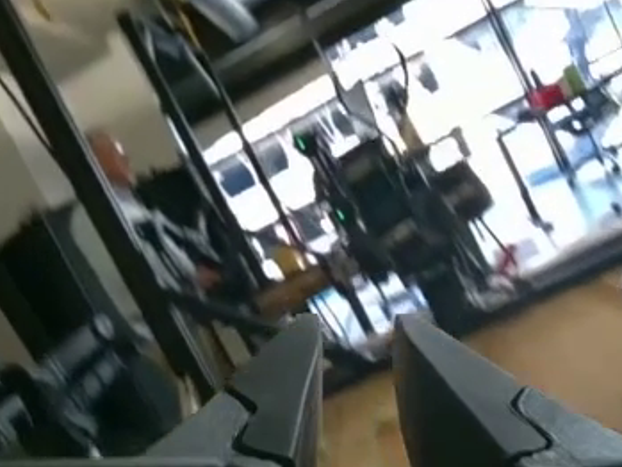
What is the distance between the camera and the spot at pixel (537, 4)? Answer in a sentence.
The spot at pixel (537, 4) lies at roughly 4.1 meters from the camera.
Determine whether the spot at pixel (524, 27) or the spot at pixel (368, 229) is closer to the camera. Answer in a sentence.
Between the spot at pixel (524, 27) and the spot at pixel (368, 229), the one that comes first in depth is the spot at pixel (368, 229).
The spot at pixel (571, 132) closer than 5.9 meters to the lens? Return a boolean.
true
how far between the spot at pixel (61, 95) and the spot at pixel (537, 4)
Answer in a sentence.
The estimated distance from the spot at pixel (537, 4) to the spot at pixel (61, 95) is 4.1 meters.
